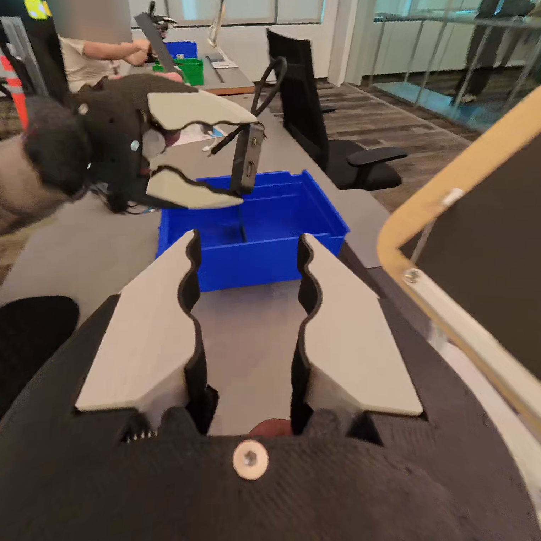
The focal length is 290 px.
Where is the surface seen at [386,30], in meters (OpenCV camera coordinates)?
(1.647, -3.487, 4.185)

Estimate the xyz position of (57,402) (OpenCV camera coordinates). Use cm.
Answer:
(-4.6, 2.9, 5.9)

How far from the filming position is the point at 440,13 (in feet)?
13.106

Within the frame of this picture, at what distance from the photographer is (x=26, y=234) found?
167.7 centimetres

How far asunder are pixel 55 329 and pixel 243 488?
0.452 meters

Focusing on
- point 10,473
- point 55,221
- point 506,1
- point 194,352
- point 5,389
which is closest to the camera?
point 10,473

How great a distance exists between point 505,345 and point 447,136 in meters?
3.553

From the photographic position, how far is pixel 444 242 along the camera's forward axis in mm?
260

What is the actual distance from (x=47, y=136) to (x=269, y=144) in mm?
1013

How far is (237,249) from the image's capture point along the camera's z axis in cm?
39.7

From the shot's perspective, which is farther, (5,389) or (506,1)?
(506,1)

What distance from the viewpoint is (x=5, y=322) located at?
38.3 centimetres

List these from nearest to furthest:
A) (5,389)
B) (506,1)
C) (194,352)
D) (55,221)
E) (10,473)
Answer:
1. (10,473)
2. (194,352)
3. (5,389)
4. (55,221)
5. (506,1)

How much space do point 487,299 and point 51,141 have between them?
0.305m

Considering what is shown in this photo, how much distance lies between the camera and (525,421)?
0.351 metres

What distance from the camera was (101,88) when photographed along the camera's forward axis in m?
0.219

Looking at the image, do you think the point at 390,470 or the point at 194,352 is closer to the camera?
the point at 390,470

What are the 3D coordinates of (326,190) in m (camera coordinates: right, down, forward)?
(0.155, -0.234, 0.837)

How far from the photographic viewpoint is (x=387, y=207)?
6.671ft

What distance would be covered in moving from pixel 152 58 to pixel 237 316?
2230 mm

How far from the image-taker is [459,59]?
4293 mm

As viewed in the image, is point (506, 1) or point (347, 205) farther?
point (506, 1)
